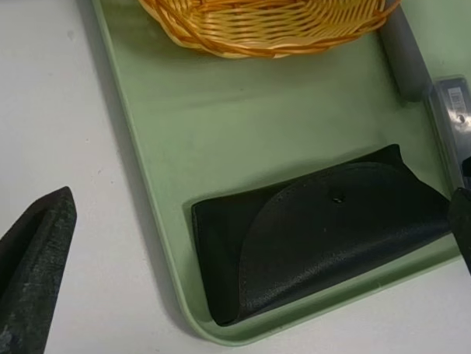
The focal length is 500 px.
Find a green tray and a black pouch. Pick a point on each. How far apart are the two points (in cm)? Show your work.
Green tray: at (240, 124), depth: about 31.9 cm
Black pouch: at (299, 234), depth: about 28.3 cm
Offset in the image plane: about 7.6 cm
Depth offset = 31.9 - 28.3 = 3.6 cm
Distance = sqrt(offset in the image plane^2 + depth offset^2) = sqrt(7.6^2 + 3.6^2) = 8.4 cm
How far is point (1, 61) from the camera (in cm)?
27.5
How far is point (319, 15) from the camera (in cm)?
33.2
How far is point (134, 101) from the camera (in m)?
0.296
